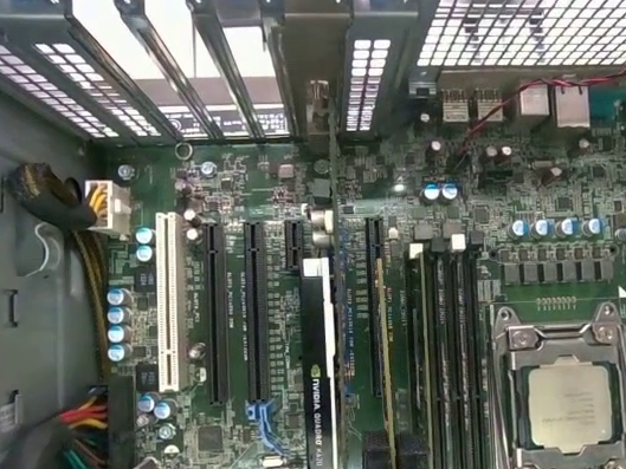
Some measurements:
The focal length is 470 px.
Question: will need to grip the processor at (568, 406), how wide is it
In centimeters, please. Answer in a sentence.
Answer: The processor at (568, 406) is roughly 4.4 cm across.

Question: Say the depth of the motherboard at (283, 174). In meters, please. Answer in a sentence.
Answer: The distance between the lens and the motherboard at (283, 174) is 0.243 m.

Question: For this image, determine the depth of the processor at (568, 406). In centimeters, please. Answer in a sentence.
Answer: The processor at (568, 406) is at a depth of 23.9 cm.

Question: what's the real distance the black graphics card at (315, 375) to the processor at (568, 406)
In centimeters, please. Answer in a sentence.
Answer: The distance from the black graphics card at (315, 375) to the processor at (568, 406) is 14.4 cm.

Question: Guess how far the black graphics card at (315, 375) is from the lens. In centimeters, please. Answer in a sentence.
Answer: The distance between the lens and the black graphics card at (315, 375) is 17.1 cm.

